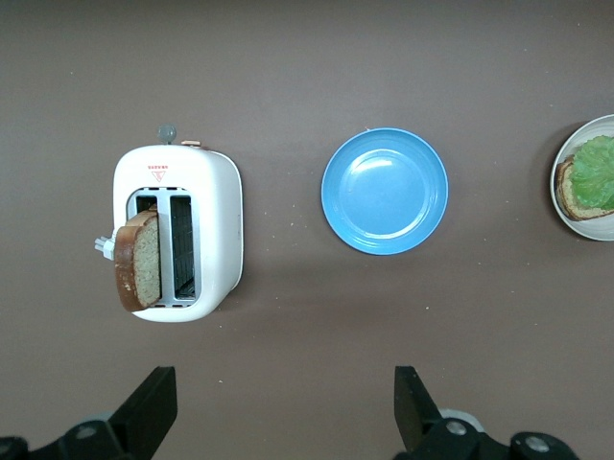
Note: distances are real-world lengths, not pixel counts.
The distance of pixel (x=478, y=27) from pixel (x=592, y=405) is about 67.6 cm.
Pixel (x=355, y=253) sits 61.9 cm from the camera.
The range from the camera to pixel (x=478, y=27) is 57.1 cm.
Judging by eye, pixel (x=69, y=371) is 64.6 cm from the camera.
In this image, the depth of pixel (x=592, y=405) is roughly 65.4 cm.
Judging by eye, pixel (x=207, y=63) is 57.8 cm from the camera.
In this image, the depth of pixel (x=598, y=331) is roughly 63.6 cm.
